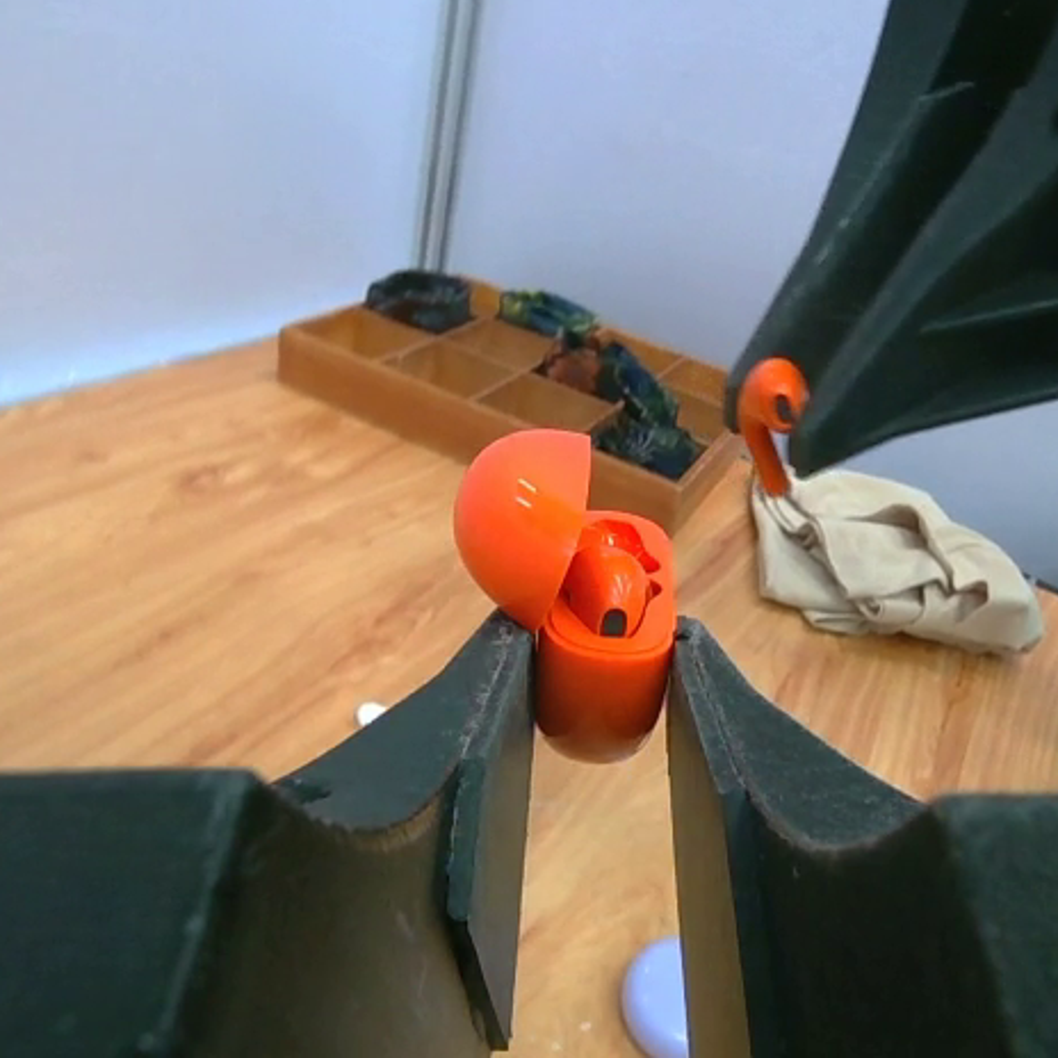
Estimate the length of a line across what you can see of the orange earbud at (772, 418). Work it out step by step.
Real size ≈ 3.0 cm
Opposite edges: (772, 359), (772, 493)
Apparent size = 493 - 359 = 134 px
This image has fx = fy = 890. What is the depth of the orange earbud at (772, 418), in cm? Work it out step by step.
Depth = focal length × real size / apparent size = 890 × 3.0 / 134 = 19.9 cm
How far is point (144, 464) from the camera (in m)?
0.586
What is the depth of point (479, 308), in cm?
89.5
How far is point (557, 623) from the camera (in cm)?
12.8
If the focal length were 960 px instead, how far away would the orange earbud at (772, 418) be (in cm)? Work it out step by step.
Depth = focal length × real size / apparent size = 960 × 3.0 / 134 = 21.5 cm
